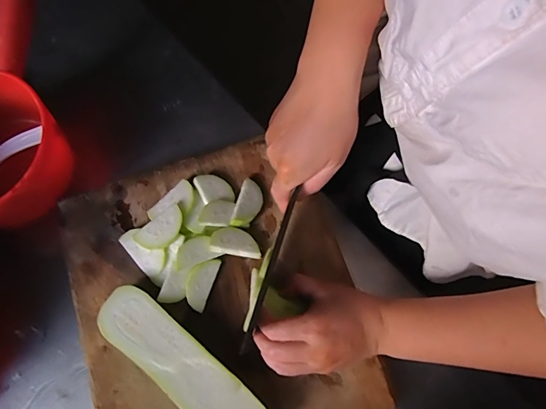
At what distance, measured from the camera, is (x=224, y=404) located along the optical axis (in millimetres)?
385

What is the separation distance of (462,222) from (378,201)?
146mm

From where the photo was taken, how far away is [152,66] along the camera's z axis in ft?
1.88

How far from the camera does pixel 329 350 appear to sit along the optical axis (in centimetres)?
36.4

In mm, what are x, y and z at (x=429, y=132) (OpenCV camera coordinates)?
(118, -54, 301)

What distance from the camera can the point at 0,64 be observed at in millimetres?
438

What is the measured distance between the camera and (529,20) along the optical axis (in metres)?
0.19

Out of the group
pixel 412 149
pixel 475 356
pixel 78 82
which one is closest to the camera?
pixel 412 149

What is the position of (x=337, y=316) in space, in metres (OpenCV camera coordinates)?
(0.061, 0.108, 0.377)

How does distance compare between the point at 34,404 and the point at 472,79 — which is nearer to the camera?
the point at 472,79

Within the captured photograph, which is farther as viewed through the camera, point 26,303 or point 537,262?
point 26,303

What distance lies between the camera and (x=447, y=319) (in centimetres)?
36.2

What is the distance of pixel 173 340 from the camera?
1.335 ft

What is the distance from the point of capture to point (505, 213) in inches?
9.86

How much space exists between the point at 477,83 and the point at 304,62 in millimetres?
165

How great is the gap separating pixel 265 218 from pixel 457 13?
1.003 feet

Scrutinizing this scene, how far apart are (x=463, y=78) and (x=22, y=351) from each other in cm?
52.5

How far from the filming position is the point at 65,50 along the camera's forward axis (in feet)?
1.90

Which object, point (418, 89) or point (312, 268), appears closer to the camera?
point (418, 89)

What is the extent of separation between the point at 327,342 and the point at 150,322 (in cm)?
19.1

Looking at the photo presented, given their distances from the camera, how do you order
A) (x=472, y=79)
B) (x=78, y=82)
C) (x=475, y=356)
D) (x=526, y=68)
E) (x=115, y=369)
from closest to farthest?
(x=526, y=68) < (x=472, y=79) < (x=475, y=356) < (x=115, y=369) < (x=78, y=82)

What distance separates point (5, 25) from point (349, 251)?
0.49 meters

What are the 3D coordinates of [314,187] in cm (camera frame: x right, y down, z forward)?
(3.9, -1.7, 37.5)
